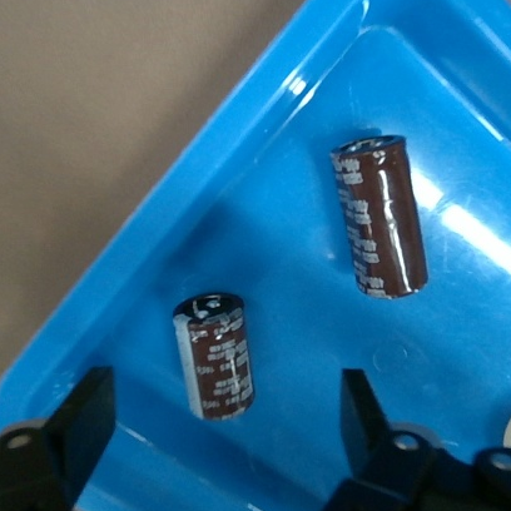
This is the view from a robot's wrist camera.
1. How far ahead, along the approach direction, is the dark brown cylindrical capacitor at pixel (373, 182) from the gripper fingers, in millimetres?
21
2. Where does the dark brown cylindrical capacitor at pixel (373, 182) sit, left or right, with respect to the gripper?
right
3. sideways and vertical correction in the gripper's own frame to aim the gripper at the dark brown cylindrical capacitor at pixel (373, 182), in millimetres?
right by 53, up by 74
